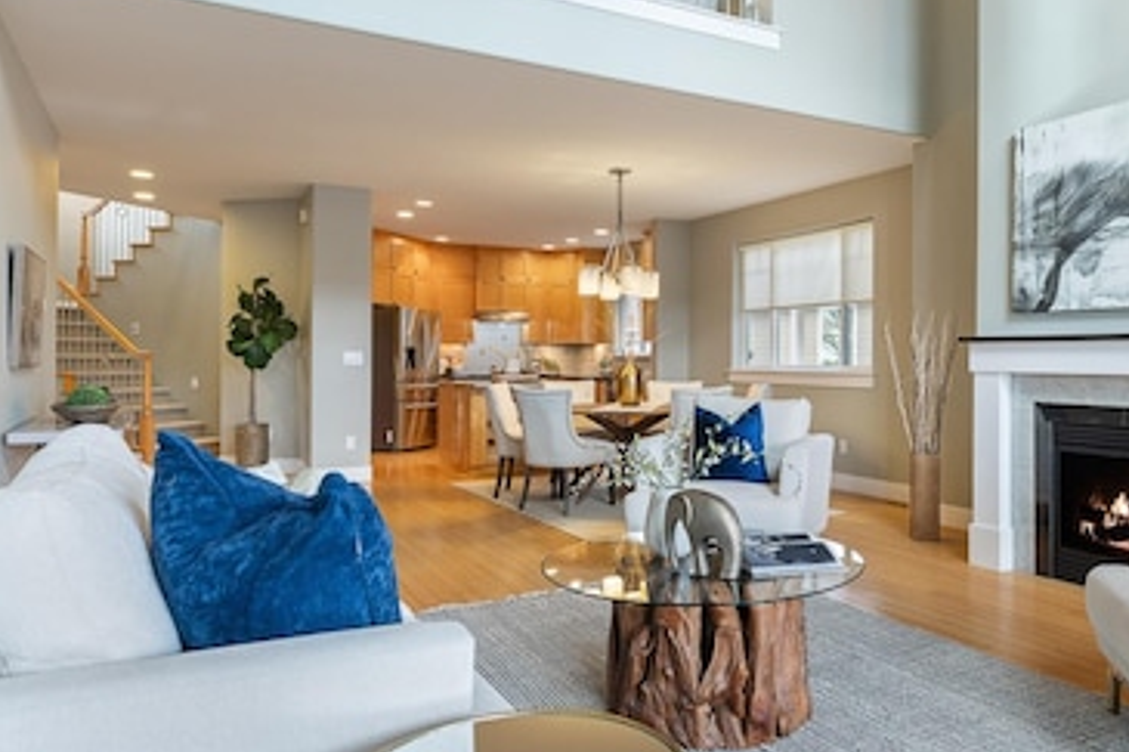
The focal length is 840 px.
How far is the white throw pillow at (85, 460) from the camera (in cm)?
177.5
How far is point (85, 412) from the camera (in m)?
4.520
